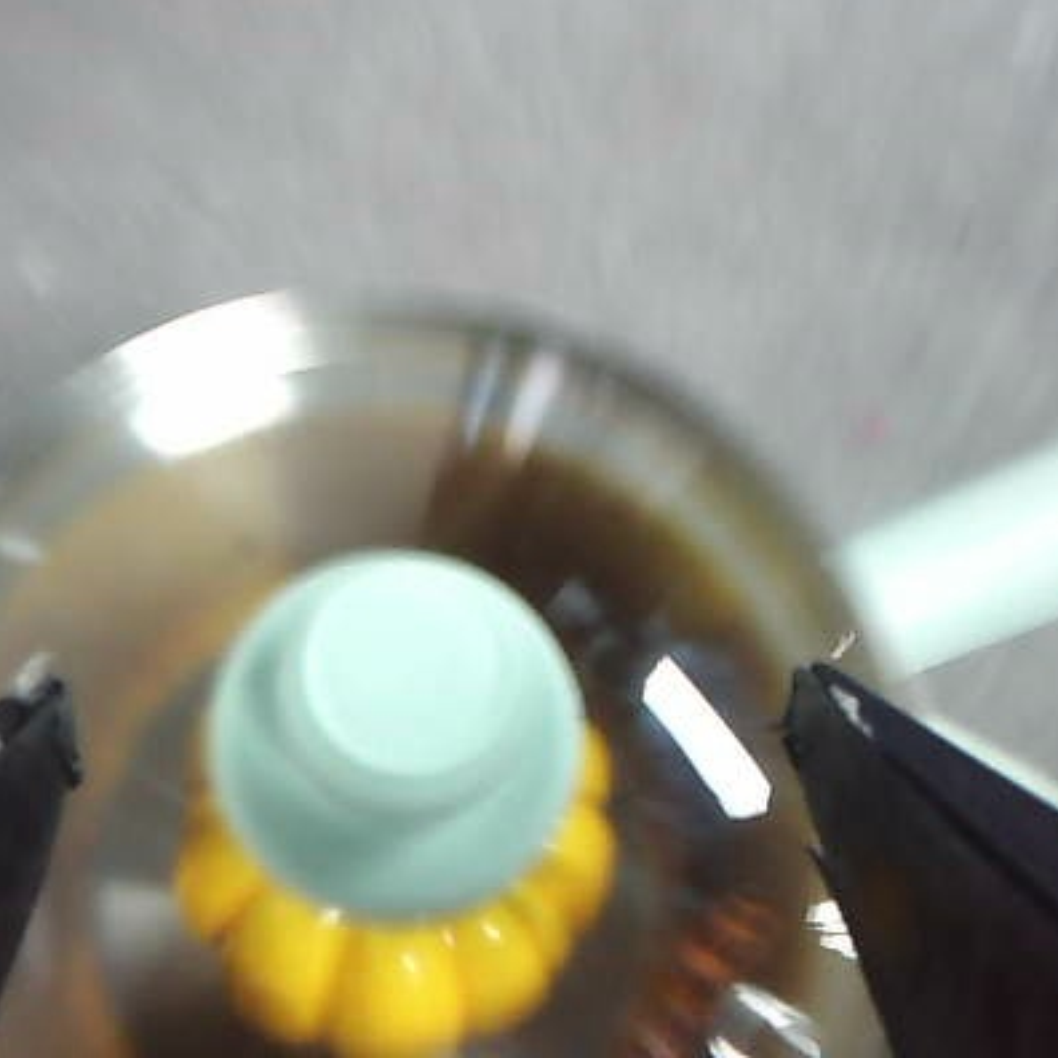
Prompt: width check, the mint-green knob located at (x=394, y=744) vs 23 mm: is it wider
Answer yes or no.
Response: yes

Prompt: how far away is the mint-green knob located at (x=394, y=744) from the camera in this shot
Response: 140 mm

